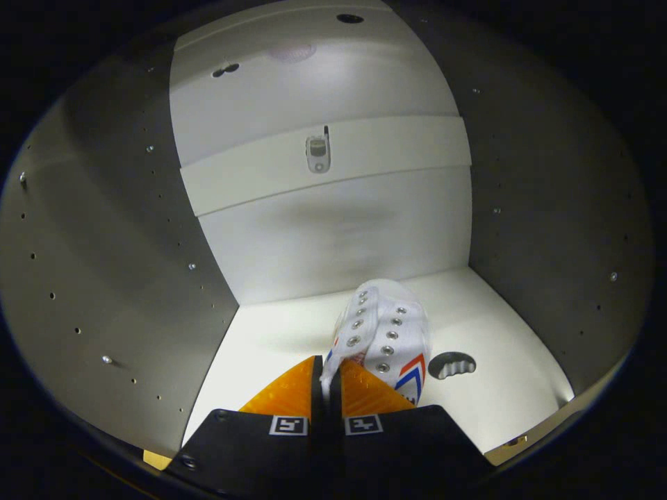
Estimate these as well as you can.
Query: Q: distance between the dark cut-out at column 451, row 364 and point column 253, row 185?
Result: 10.5 inches
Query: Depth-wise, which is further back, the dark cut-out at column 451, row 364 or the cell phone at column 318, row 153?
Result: the cell phone
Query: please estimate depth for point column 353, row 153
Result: 8.1 inches
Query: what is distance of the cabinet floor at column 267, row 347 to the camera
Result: 8.3 inches
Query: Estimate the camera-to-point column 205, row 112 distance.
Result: 6.7 inches
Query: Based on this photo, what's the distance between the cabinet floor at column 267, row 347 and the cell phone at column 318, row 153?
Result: 9.1 inches
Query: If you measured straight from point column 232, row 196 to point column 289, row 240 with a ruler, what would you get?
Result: 3.3 inches
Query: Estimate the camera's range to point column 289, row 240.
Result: 9.7 inches
